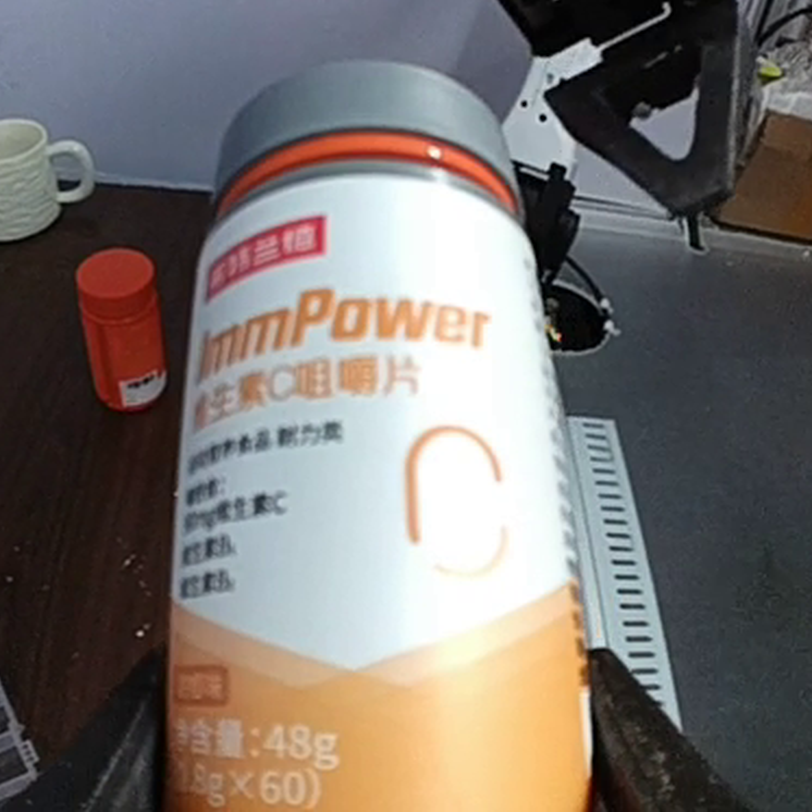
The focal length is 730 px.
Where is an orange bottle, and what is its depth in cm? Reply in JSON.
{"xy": [118, 290], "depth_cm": 44.0}
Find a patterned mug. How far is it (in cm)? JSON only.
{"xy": [7, 179], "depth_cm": 60.1}
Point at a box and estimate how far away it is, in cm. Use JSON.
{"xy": [810, 181], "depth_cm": 74.6}
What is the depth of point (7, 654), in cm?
35.2
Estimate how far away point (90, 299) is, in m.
0.438
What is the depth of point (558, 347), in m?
0.604
